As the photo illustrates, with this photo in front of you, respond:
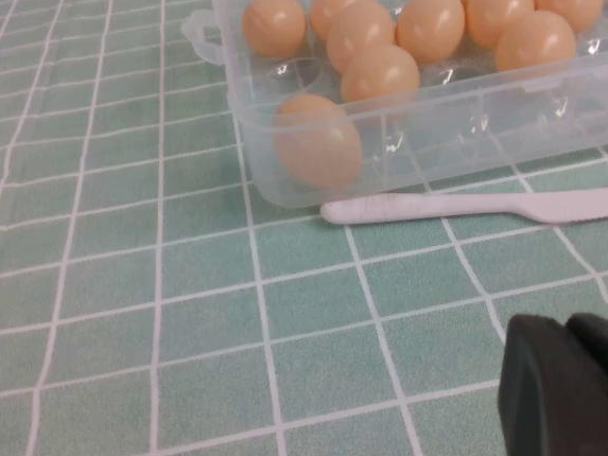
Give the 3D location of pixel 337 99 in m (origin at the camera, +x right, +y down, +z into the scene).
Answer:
(0.021, -0.080, 0.402)

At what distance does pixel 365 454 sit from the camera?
0.234 meters

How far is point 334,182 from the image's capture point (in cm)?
32.0

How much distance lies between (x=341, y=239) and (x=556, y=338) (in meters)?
0.218

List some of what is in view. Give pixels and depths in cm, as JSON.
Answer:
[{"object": "egg box", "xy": [472, 124], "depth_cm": 30.9}]

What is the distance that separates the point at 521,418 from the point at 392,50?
0.296m

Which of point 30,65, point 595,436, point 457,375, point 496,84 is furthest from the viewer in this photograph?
point 30,65

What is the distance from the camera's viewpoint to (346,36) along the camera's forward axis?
0.397 metres

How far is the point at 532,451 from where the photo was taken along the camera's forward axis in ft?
0.322

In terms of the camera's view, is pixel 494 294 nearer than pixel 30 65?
Yes

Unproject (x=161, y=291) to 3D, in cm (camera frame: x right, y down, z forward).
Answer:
(-6.8, 3.0, 31.2)

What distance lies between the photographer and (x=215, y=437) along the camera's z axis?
0.815 feet

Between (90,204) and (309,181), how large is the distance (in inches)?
5.39

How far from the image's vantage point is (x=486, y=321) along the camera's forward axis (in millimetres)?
269

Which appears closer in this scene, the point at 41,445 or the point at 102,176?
the point at 41,445

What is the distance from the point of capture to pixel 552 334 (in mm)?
105

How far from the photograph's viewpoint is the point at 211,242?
13.13 inches

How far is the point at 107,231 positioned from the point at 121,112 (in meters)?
0.127
